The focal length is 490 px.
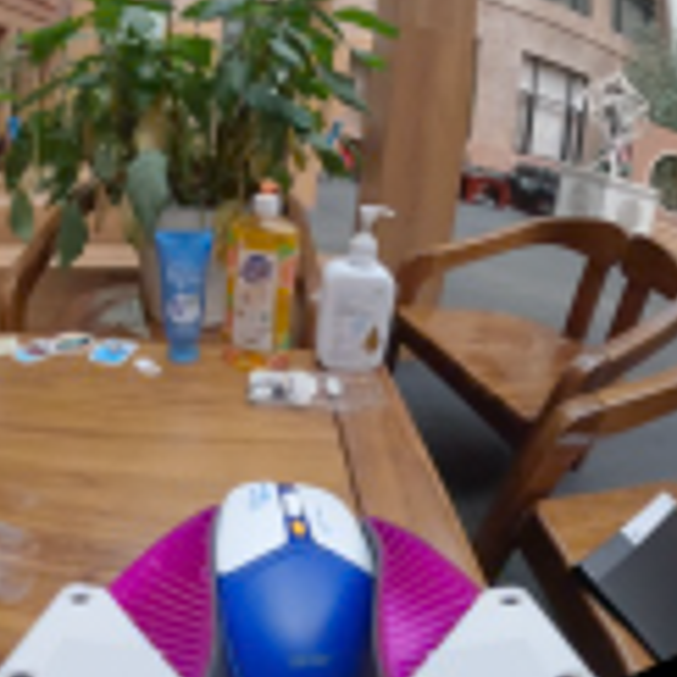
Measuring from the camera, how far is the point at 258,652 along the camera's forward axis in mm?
100

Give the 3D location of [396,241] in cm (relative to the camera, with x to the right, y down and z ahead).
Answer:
(20.9, -34.0, 167.9)

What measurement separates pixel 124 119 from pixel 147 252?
0.926ft

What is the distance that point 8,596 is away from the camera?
0.768 ft

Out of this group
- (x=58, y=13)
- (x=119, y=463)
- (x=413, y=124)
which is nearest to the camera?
(x=119, y=463)

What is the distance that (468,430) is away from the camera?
1533 mm

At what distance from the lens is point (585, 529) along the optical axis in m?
0.586

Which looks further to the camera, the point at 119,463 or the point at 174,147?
the point at 174,147

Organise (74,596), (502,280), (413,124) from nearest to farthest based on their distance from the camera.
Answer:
(74,596) → (413,124) → (502,280)

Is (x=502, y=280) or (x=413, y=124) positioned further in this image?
(x=502, y=280)

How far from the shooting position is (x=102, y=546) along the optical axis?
0.988 ft

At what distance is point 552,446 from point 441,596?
605 mm

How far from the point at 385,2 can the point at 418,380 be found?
55.73 inches

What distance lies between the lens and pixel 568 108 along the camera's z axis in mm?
6461

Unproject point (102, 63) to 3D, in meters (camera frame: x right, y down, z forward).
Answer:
(-0.449, -0.545, 0.759)

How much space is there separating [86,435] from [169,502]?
0.122m

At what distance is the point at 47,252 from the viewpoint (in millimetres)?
949

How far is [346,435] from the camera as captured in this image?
0.474 meters

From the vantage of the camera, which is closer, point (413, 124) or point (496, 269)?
point (413, 124)

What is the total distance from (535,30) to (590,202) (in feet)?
10.971

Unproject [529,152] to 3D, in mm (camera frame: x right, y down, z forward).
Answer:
(3027, -2847, 6733)

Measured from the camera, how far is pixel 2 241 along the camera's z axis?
1717 millimetres

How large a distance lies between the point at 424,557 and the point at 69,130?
1237 millimetres
